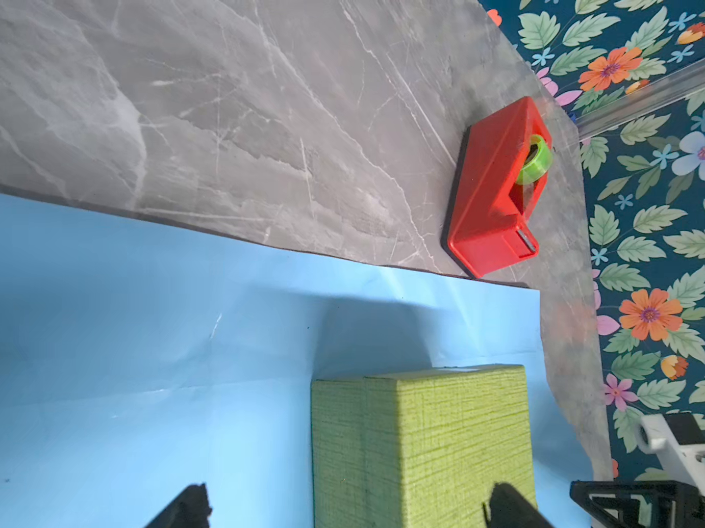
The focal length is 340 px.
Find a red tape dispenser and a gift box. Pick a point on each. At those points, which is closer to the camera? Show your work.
Red tape dispenser: pixel (492, 185), depth ≈ 31.0 cm
Gift box: pixel (438, 450), depth ≈ 16.7 cm
Comparison: 16.7 < 31.0
Closer to the camera: gift box
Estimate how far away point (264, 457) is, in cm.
18.7
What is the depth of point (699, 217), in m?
0.58
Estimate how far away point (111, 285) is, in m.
0.15
